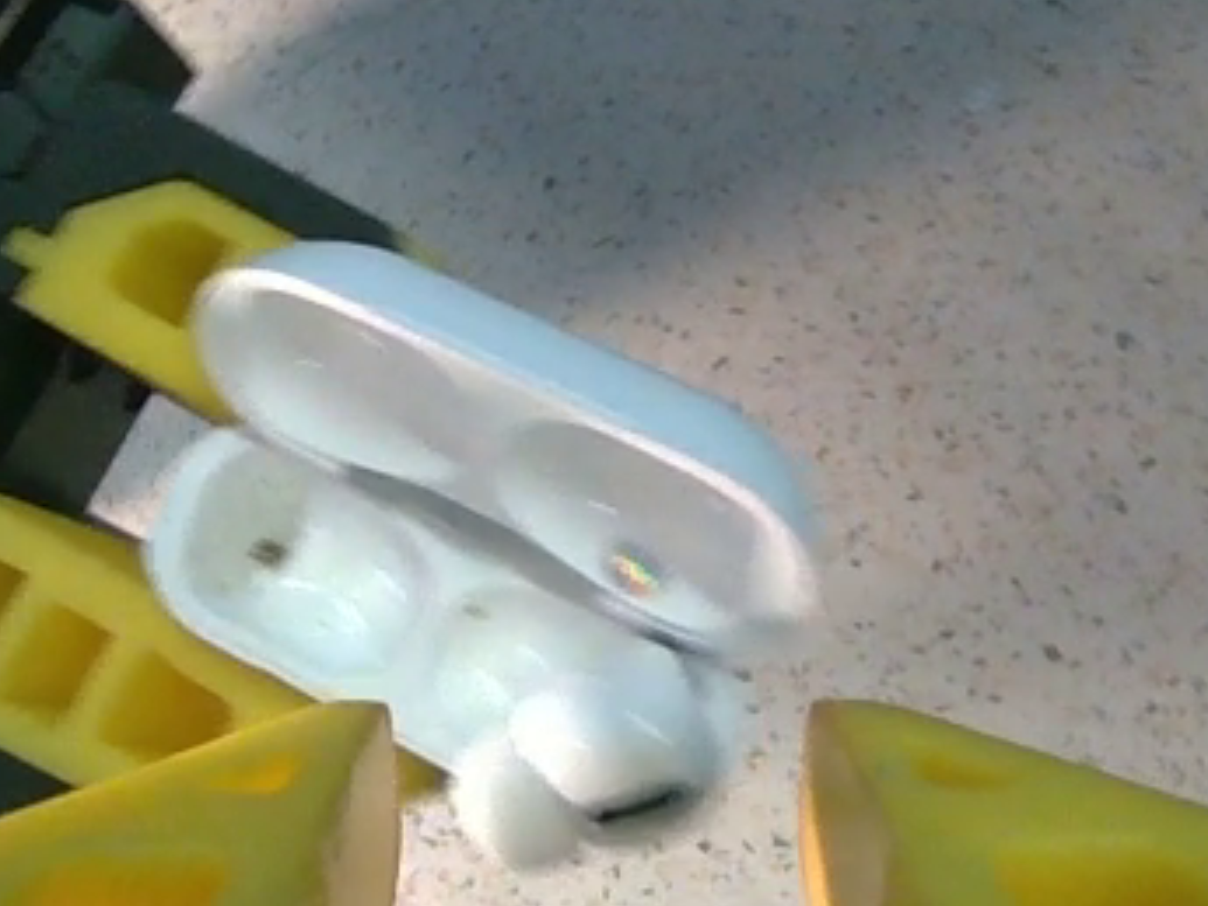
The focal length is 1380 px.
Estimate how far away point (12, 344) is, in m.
0.167
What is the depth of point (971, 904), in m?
0.064
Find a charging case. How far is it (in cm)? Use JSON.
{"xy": [460, 501], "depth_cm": 12.8}
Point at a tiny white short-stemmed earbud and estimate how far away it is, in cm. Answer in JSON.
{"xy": [611, 753], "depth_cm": 11.9}
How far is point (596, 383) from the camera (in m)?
0.117
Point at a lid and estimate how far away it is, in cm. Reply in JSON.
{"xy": [376, 369], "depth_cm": 12.2}
